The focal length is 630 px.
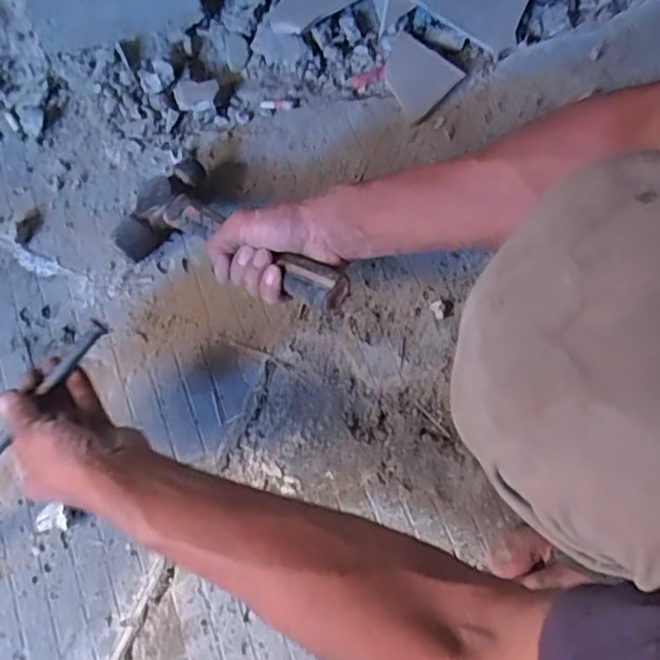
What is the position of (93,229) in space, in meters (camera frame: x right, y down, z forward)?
(-0.239, -0.102, 0.640)

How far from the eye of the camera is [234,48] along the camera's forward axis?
723mm

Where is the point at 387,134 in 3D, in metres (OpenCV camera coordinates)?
(0.062, -0.210, 0.679)

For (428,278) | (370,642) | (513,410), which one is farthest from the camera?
(428,278)

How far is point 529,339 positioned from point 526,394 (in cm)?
1.7

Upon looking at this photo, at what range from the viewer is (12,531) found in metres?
0.540

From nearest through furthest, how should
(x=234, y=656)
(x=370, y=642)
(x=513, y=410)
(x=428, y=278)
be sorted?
(x=513, y=410) < (x=370, y=642) < (x=234, y=656) < (x=428, y=278)

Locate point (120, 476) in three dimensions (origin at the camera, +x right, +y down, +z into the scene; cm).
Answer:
(-13.6, 9.5, 40.9)

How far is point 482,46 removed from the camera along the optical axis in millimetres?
716

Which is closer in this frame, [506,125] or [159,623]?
[159,623]

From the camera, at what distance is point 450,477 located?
562mm

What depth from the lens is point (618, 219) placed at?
17.3 cm

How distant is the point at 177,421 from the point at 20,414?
0.146m

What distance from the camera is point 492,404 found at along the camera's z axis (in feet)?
0.621

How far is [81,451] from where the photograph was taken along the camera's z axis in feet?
1.380

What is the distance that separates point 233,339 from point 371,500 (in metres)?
0.197

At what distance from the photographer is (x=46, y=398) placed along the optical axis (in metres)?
0.486

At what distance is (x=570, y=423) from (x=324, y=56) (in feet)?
2.147

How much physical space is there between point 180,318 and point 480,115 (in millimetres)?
384

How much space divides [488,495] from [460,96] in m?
0.421

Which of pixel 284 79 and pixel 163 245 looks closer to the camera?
pixel 163 245

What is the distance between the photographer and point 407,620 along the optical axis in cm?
32.4

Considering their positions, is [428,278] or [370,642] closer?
[370,642]
